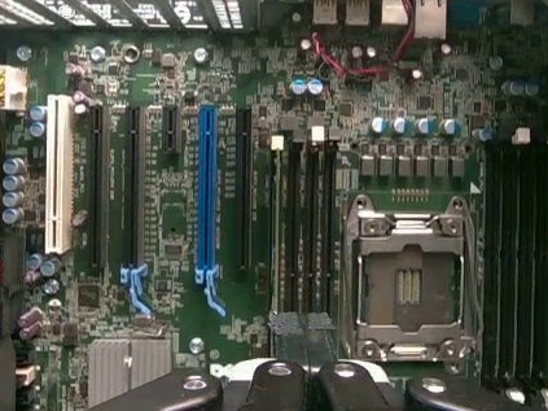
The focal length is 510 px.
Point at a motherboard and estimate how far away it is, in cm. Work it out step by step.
Location: (209, 184)
Opposite edges: (13, 231), (534, 188)
Size in pixels = √((534 − 13)² + (231 − 188)²) = 523 px
Actual size ≈ 30.3 cm
Depth = focal length × actual size / size in pixels = 510 × 30.3 / 523 = 29.5 cm
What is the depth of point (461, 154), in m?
0.298
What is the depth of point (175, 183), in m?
0.294
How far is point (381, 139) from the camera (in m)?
0.296
